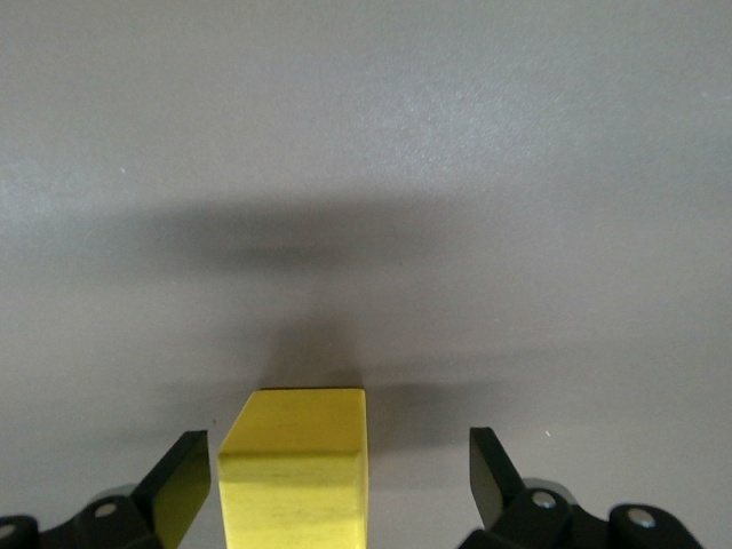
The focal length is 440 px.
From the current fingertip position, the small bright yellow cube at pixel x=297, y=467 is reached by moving one centimetre left, zero centimetres down and two centimetres back.
